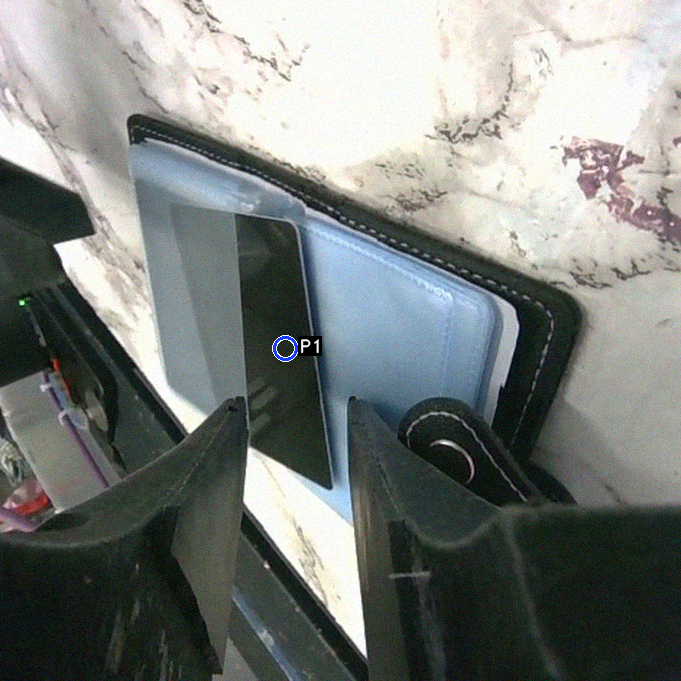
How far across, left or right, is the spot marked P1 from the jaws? Something like 3 mm left.
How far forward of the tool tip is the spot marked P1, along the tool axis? About 18 mm, forward only.
